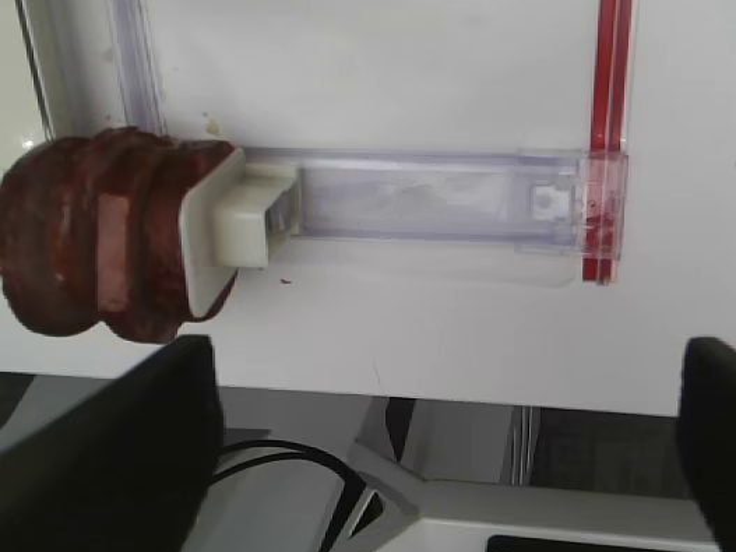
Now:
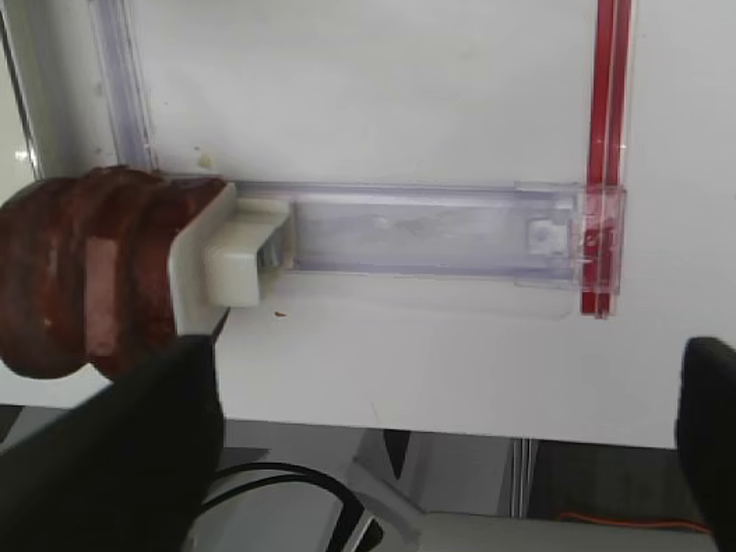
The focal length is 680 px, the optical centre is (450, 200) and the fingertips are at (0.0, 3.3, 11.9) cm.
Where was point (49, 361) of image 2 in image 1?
[61, 317]
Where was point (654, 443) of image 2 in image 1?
[654, 411]
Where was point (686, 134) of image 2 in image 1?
[687, 102]
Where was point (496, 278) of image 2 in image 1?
[499, 245]
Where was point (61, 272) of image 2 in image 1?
[74, 228]
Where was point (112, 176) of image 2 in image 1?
[123, 136]
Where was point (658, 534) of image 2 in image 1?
[657, 499]
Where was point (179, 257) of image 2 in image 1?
[189, 216]
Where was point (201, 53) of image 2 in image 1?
[211, 19]
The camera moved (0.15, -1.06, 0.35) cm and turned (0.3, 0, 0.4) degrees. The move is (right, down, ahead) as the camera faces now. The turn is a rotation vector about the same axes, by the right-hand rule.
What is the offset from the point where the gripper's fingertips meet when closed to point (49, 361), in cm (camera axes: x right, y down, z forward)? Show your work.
In image 1: (61, 317)
Lens distortion: small
With the camera's turn undone = (61, 317) rotated by (-0.3, 0, -0.4) degrees = (61, 323)
Shift in y = 323 − 361 = -38 px
Pixels from centre = 323 − 200 = 123 px
Depth = (focal length × move down − pixels from centre × move ahead) / shift = (680 × (-1.06) − 123 × 0.35) / (-38) = (-720.8 − 43.05) / (-38) = -763.85 / (-38) = 20.1 cm
Right of the camera ≈ -11.7 cm
Down from the camera ≈ 4.7 cm
Offset = (right, down, depth) − fingertips = (-11.7, 4.7, 20.1) − (0.0, 3.3, 11.9) = (-11.7, 1.4, 8.2) cm
Is that point where the fingertips would close? no
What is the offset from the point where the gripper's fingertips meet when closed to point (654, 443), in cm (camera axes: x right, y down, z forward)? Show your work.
In image 1: (654, 411)
Lens distortion: small
With the camera's turn undone = (654, 411) rotated by (-0.3, 0, -0.4) degrees = (656, 413)
Shift in y = 413 − 443 = -30 px
Pixels from centre = 413 − 200 = 213 px
Depth = (focal length × move down − pixels from centre × move ahead) / shift = (680 × (-1.06) − 213 × 0.35) / (-30) = (-720.8 − 74.55) / (-30) = -795.35 / (-30) = 26.5 cm
Right of the camera = (x − centre x) × depth / focal length = (654 − 450) × 26.5 / 680 = 8.0 cm
Down from the camera = (y − centre y) × depth / focal length = (443 − 200) × 26.5 / 680 = 9.5 cm
Offset = (right, down, depth) − fingertips = (8.0, 9.5, 26.5) − (0.0, 3.3, 11.9) = (8.0, 6.2, 14.6) cm
Is that point where the fingertips would close? no
